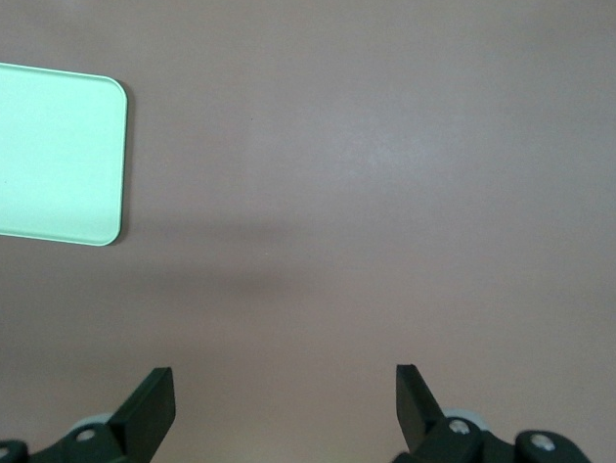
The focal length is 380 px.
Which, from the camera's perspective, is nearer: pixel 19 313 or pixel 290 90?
pixel 290 90

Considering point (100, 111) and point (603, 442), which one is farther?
point (603, 442)

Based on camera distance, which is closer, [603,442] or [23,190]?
[23,190]

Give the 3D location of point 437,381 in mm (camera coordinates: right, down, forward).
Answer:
(225, 260, 650)

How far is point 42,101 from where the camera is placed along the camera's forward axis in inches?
23.30

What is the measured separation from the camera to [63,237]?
61.9 centimetres

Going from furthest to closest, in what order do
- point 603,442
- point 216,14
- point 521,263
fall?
point 603,442
point 521,263
point 216,14

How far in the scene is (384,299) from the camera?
2.074ft

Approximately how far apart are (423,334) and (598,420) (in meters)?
0.355

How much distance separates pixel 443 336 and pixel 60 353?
659 millimetres

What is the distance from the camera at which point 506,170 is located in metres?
0.604

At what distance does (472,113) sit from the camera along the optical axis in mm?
593

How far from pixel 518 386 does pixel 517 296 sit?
163mm

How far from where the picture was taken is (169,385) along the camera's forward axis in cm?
14.6

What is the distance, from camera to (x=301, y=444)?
66.8 centimetres

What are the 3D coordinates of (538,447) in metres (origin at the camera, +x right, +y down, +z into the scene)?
(0.057, 0.053, 0.092)

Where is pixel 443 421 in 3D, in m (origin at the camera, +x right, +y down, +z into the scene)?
(0.038, 0.053, 0.105)

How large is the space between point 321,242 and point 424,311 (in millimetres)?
211

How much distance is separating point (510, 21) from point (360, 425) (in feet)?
2.314

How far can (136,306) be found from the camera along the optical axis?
0.637m

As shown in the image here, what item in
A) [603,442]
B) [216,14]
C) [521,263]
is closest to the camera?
[216,14]

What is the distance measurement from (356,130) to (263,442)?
1.843ft

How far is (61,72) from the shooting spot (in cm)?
58.6
